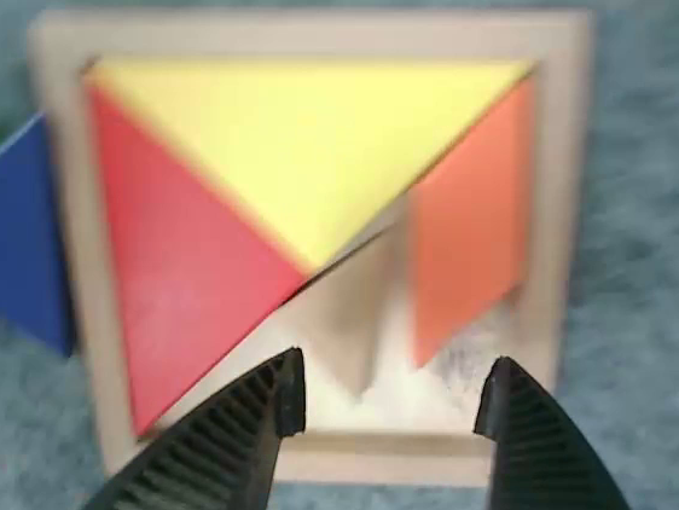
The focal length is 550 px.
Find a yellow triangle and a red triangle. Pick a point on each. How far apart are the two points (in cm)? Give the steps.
Yellow triangle: at (309, 144), depth ≈ 14.0 cm
Red triangle: at (199, 279), depth ≈ 15.5 cm
Gap in the image plane ≈ 4.7 cm
Depth gap = 15.5 - 14.0 = 1.5 cm
Total distance = √(gap in the image plane² + depth gap²) = √(4.7² + 1.5²) = 4.9 cm
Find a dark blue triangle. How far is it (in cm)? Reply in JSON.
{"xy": [6, 261], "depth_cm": 15.0}
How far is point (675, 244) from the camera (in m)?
0.141
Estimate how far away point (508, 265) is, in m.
0.143
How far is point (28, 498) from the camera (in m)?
0.181
